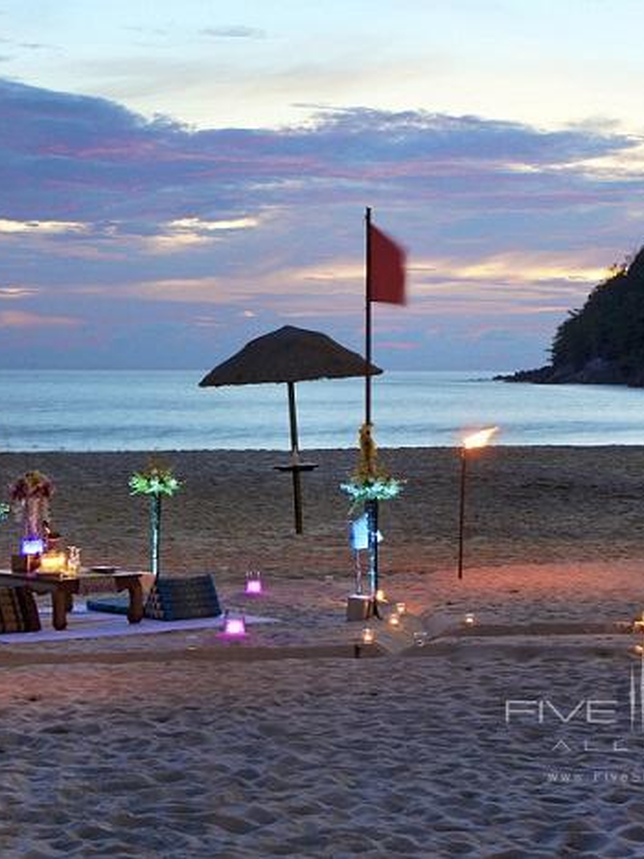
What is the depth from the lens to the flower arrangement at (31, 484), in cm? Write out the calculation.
Edges: (11, 486), (53, 486)
Actual span parallel to the image plane ≈ 34.9 cm
Span in pixels = 53 - 11 = 42 px
Focal length ≈ 1510 px
Distance = focal length * actual span / span in pixels = 1510 * 34.9 / 42 = 1254.7 cm
